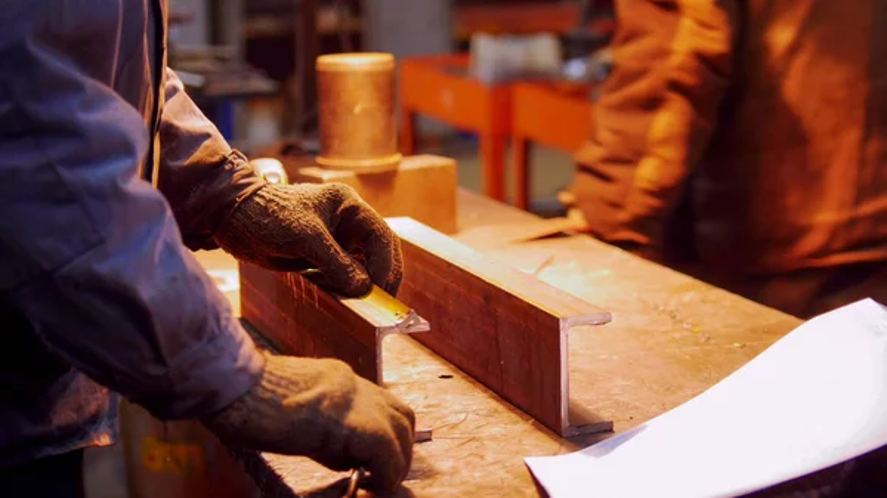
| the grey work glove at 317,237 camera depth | 1.66 m |
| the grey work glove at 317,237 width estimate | 0.09 m |
